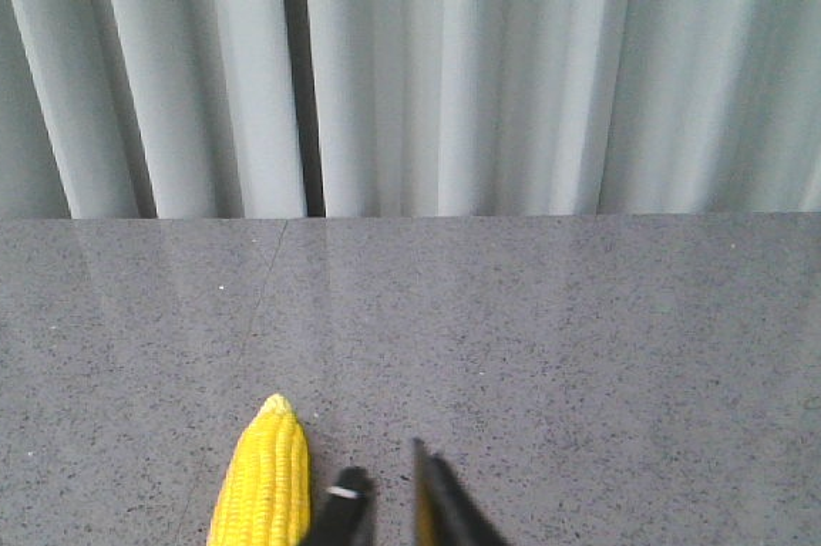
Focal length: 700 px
- Check whether the corn at [261, 519] lies right of the TCP.
- No.
- How much more must the gripper move forward for its fingers to be level with the corn at [261, 519]?
- Approx. 178 millimeters.
